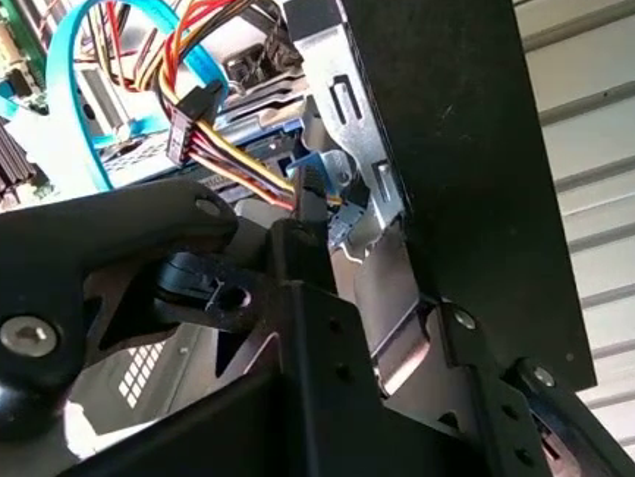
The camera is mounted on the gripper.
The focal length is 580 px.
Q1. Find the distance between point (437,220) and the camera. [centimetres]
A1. Approximately 15 cm.

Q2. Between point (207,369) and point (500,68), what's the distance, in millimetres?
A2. That's roughly 191 mm.

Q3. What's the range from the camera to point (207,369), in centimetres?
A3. That's 27 cm.

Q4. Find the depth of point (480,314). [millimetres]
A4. 160 mm from the camera.

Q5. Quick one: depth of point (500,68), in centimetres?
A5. Somewhere near 13 cm.

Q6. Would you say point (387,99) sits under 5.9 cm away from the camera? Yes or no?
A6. no

